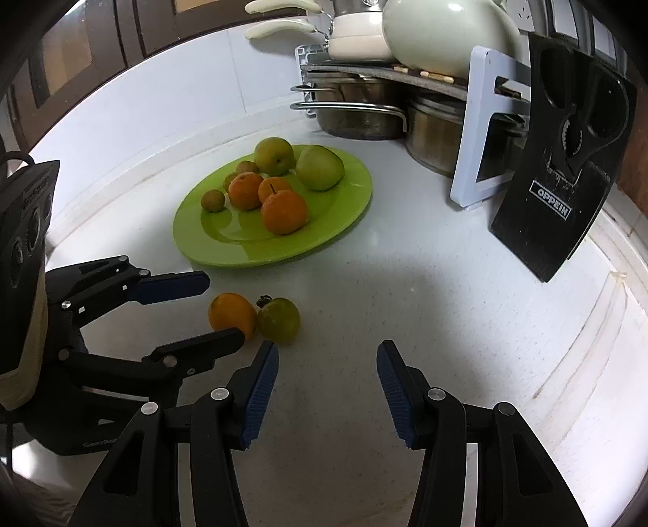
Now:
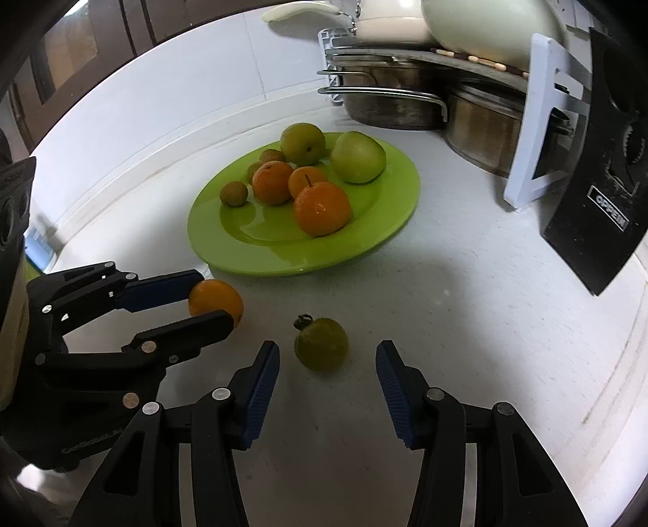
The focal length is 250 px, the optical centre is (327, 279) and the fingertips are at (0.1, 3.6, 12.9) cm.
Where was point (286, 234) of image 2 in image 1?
[256, 234]
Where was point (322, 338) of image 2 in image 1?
[278, 314]
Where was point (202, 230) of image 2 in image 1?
[185, 232]
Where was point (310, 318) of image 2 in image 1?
[269, 298]
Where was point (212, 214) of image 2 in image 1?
[194, 218]
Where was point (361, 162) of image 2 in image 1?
[321, 172]
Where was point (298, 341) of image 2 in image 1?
[259, 316]
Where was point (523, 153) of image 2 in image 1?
[464, 156]
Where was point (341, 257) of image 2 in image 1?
[298, 250]
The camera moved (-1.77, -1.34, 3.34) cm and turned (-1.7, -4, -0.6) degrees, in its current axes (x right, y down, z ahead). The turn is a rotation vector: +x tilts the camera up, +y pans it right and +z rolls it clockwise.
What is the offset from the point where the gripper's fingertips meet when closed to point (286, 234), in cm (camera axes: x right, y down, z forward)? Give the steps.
In image 1: (256, 234)
Lens distortion: too large to triangulate
Depth ≈ 19.3 cm
Right of the camera = (x − centre x) × depth ÷ focal length = (286 − 327) × 19.3 ÷ 250 = -3.2 cm
Down from the camera = (y − centre y) × depth ÷ focal length = (234 − 279) × 19.3 ÷ 250 = -3.5 cm
From the fingertips = (right, down, depth) − fingertips = (-3.2, -3.5, 19.3) − (0.1, 3.6, 12.9) = (-3.3, -7.1, 6.4) cm
Would the fingertips close on that exact spot? no
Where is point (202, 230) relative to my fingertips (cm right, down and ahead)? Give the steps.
In image 1: (185, 232)
Lens distortion: too large to triangulate
Depth ≈ 19.9 cm
Right of the camera ≈ -11.1 cm
Down from the camera ≈ -4.3 cm
From the fingertips = (right, down, depth) − fingertips = (-11.1, -4.3, 19.9) − (0.1, 3.6, 12.9) = (-11.2, -7.9, 7.0) cm
Would the fingertips close on that exact spot? no
